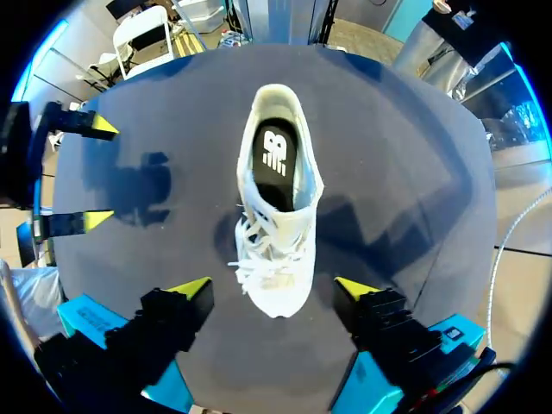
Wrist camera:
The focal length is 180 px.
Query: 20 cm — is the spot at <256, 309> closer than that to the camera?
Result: No
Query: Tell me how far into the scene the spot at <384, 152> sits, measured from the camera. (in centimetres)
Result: 26.7
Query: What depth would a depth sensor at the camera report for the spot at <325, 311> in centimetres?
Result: 26.7
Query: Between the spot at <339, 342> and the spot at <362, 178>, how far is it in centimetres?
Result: 30.5
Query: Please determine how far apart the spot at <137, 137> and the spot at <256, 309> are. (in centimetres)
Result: 40.6
